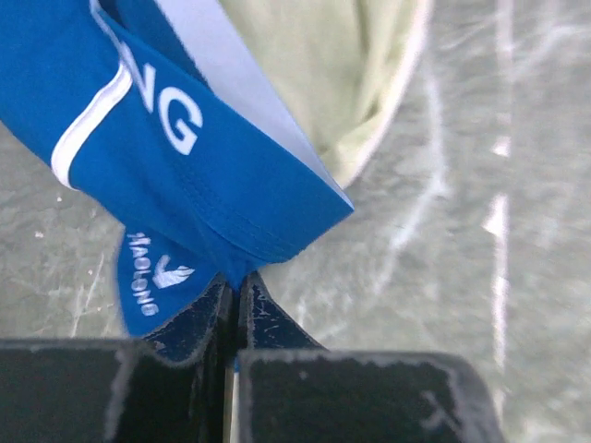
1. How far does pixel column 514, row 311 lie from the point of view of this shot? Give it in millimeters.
~228 millimeters
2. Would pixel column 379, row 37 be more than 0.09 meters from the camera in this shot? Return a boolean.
true
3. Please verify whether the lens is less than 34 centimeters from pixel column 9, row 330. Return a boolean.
true
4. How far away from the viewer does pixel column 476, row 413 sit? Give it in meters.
~0.032 meters
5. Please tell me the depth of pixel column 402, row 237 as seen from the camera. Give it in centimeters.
~21.5 centimeters
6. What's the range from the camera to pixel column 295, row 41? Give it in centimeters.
~18.3 centimeters
